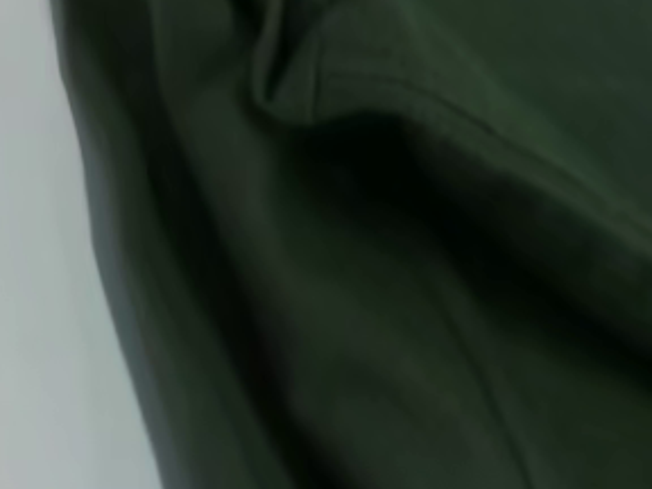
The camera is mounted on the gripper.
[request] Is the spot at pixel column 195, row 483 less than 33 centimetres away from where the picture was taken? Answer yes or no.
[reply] yes
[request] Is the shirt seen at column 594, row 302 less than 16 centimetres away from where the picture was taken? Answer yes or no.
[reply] no
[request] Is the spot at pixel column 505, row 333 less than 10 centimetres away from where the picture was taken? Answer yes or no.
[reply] no
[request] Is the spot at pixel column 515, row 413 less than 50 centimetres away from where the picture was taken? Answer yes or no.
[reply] yes
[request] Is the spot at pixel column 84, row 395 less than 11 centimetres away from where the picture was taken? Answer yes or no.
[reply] no
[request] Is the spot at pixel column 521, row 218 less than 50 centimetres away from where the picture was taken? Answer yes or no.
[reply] yes
